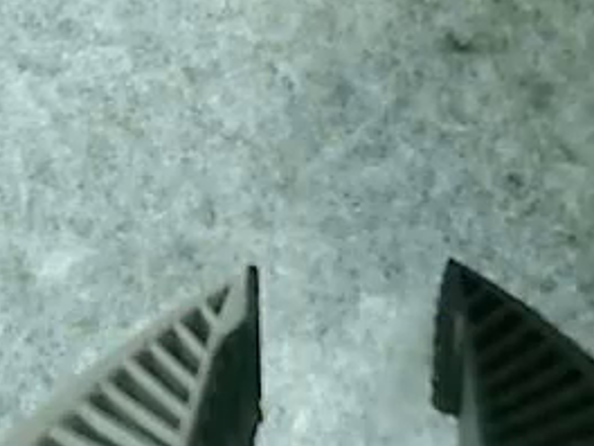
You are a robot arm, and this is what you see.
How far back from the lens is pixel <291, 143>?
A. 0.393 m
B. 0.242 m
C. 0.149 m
C

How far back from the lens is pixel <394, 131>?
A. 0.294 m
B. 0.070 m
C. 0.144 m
C

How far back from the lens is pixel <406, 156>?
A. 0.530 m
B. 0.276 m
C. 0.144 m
C

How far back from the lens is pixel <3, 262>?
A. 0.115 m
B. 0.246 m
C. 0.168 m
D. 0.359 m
C

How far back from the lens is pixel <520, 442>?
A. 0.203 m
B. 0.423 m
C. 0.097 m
C

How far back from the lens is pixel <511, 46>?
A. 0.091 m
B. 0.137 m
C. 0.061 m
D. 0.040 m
B

